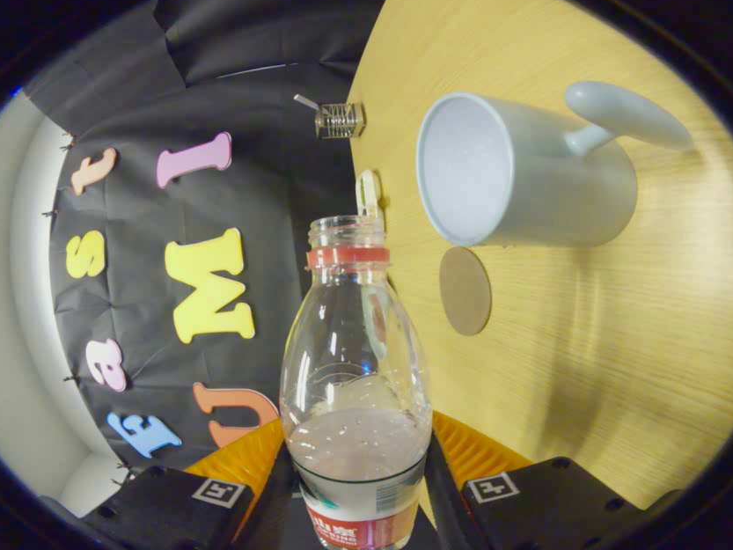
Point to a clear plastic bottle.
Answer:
(355,360)

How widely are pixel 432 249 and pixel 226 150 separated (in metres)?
0.743

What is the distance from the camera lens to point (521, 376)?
0.181m

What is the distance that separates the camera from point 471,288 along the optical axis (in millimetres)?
249

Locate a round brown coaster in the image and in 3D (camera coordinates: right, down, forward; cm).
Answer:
[465,290], at (9.4, 1.6, 25.9)

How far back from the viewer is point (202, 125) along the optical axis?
68.7cm

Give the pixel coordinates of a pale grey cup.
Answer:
(519, 175)

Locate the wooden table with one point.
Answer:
(620, 351)

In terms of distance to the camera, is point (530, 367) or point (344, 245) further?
point (530, 367)

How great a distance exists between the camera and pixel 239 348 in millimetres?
750

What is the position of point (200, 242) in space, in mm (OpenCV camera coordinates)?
(-478, -116, 715)

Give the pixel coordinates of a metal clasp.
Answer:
(340,120)

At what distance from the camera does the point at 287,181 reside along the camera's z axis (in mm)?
756

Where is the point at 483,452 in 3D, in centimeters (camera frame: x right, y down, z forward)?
(4.6, 7.6, 8.0)

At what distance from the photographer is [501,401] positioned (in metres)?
0.203

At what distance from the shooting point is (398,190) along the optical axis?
385 millimetres

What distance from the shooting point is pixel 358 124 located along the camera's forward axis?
0.491 m

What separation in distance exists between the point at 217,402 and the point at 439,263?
84.3cm

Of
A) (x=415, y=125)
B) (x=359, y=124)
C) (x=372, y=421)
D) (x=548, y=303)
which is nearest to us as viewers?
(x=372, y=421)

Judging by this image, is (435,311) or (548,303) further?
(435,311)

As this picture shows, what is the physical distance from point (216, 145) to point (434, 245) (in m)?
0.779

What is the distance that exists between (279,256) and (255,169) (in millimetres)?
313
